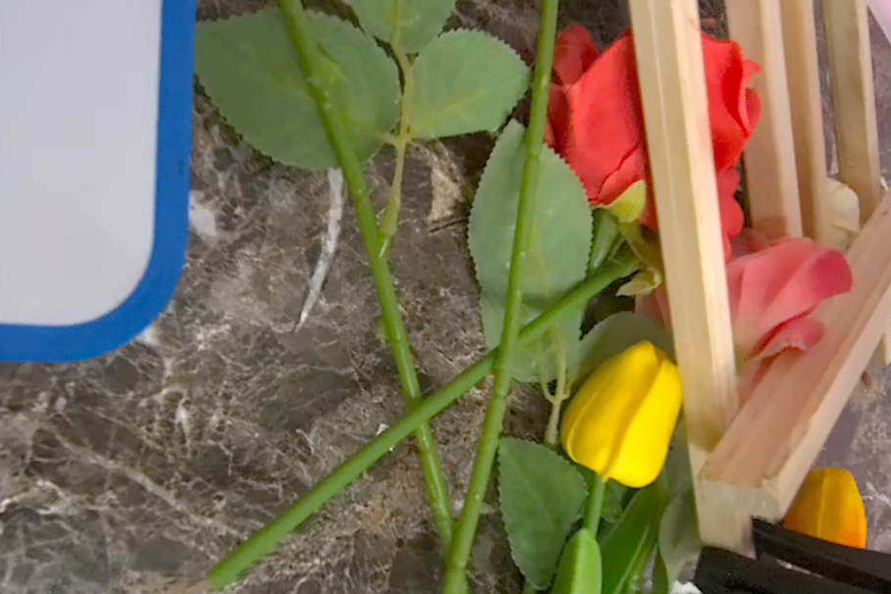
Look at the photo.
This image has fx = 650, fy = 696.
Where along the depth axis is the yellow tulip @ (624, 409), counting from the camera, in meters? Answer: 0.215 m
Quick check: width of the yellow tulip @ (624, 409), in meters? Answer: 0.033 m
